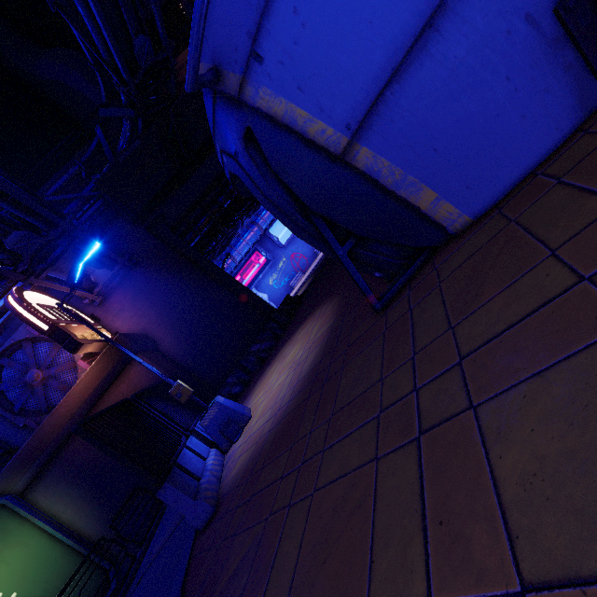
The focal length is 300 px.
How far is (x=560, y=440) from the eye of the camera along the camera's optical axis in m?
1.32

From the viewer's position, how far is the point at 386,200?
11.7ft

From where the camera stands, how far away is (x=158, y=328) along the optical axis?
52.4 ft

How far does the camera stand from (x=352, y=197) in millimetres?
3676

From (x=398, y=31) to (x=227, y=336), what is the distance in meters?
15.4

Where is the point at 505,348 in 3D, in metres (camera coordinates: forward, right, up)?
(1.92, 1.33, -0.32)

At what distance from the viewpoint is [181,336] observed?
53.0ft

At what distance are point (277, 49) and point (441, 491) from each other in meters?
4.08

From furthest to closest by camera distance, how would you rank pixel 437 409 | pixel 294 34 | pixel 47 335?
pixel 47 335
pixel 294 34
pixel 437 409

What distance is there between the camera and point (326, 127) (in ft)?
10.6

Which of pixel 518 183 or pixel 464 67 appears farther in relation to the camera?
pixel 518 183

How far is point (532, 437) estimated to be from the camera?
1429 millimetres

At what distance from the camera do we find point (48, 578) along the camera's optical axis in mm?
10836

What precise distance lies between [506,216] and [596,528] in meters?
2.73

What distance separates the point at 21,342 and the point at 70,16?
44.0 feet

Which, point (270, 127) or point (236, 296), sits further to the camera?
point (236, 296)

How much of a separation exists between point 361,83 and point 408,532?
11.8 ft

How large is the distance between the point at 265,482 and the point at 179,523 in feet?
18.1

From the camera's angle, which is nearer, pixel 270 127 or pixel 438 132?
pixel 438 132

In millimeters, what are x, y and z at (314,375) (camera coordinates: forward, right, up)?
(5250, 287, -1354)

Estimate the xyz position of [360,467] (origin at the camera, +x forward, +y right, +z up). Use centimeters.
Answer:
(243, 50, -138)

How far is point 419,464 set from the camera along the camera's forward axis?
1.92 metres

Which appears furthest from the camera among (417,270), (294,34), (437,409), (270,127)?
(417,270)
